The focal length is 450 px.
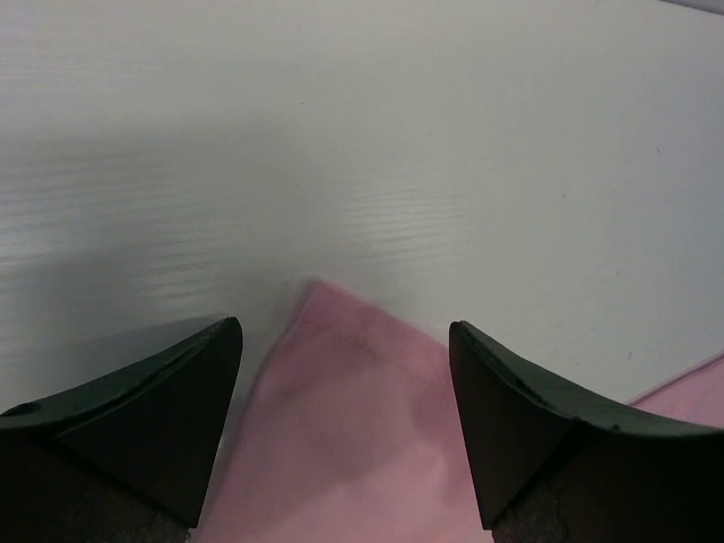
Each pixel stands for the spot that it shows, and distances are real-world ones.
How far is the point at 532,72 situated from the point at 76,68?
7.73 inches

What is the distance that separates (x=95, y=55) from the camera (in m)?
0.130

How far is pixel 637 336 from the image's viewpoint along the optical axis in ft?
0.916

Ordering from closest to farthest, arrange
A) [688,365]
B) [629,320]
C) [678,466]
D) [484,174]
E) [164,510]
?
[678,466]
[164,510]
[484,174]
[629,320]
[688,365]

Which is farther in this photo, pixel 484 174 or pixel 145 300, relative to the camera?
pixel 484 174

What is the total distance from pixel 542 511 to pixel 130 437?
2.86 inches

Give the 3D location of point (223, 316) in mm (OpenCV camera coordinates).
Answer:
(-46, 13, 151)

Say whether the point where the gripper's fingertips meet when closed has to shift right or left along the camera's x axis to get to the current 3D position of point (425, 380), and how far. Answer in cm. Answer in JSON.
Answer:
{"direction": "right", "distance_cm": 3.4}

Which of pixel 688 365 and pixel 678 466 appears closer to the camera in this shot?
pixel 678 466

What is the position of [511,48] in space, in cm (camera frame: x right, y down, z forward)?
(7.3, -11.0, 21.2)

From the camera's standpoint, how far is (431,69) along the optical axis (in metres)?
0.189

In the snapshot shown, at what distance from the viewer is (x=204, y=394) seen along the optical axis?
11.5cm

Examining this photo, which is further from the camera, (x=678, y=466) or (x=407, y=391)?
(x=407, y=391)

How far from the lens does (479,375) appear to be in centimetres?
11.1

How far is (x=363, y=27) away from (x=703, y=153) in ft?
0.904

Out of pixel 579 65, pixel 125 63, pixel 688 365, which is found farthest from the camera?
pixel 688 365

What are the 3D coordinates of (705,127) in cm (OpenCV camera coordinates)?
(24.2, -10.5, 30.8)

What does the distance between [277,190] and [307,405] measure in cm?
8.0

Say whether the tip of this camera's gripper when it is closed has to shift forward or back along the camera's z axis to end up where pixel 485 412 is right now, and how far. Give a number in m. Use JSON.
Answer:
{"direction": "back", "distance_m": 0.045}

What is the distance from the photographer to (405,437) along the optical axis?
0.625ft

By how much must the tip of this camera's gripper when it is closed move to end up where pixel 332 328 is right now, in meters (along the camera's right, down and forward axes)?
(-0.006, 0.003, 0.022)

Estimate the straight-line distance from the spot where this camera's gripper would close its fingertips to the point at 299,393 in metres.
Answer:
0.036

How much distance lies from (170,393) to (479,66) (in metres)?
0.188

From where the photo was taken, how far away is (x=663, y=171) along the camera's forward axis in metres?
0.284

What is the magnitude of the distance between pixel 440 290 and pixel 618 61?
18.2cm

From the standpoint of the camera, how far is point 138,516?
0.270 ft

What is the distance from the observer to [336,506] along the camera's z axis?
0.576 ft
